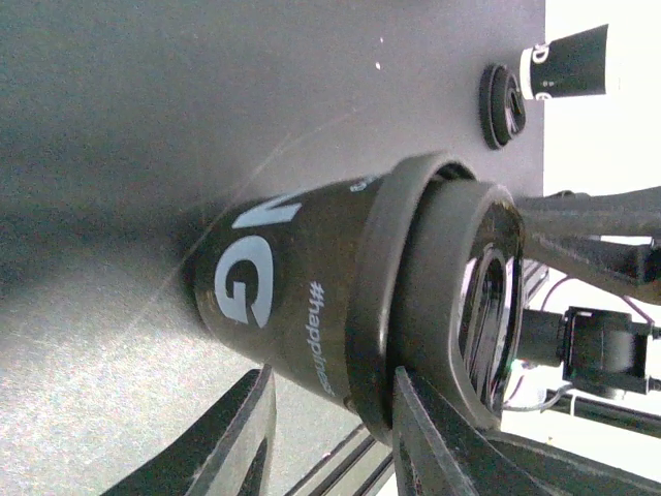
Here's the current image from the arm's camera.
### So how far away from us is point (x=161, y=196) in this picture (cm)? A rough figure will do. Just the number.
15

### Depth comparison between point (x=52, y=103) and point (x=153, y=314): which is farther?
point (x=153, y=314)

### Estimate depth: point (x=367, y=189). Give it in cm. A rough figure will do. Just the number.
11

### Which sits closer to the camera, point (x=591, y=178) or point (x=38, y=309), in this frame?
point (x=38, y=309)

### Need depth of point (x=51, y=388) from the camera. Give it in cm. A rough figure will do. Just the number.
12

